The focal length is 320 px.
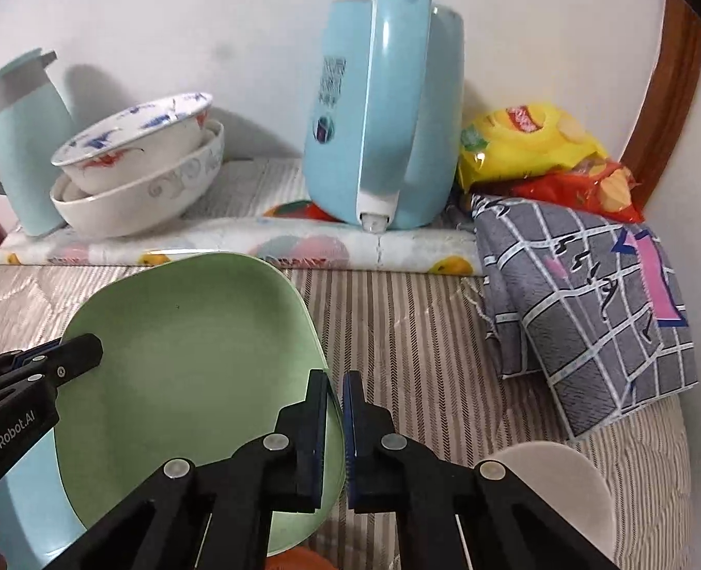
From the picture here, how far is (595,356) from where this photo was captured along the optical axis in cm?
14.8

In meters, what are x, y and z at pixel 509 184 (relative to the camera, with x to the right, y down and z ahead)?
(0.166, -0.106, 0.292)

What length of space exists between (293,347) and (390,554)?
0.131m

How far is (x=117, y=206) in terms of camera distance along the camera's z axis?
197 millimetres

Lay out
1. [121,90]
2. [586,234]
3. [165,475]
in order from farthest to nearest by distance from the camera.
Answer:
[121,90] > [586,234] > [165,475]

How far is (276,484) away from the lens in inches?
2.51

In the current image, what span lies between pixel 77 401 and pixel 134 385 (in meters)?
0.037

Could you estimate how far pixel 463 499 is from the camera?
2.37 inches

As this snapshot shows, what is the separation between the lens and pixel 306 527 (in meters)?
0.096

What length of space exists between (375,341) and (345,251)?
0.070 meters

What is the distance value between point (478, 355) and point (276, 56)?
35.9 centimetres

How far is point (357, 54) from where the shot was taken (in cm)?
18.0

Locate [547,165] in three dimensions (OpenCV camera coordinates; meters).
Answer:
(0.201, -0.123, 0.264)

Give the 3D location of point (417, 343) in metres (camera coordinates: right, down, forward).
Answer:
(0.048, 0.041, 0.219)

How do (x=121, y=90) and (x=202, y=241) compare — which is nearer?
(x=202, y=241)

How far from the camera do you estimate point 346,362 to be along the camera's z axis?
0.206m

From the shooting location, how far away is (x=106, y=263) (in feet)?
0.767

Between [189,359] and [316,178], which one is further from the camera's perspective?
[316,178]

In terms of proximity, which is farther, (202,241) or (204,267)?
(202,241)

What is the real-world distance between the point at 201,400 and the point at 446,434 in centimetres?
14.7

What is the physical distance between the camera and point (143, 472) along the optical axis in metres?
0.121

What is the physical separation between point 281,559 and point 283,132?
409 millimetres

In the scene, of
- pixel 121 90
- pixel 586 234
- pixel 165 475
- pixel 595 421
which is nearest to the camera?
pixel 165 475
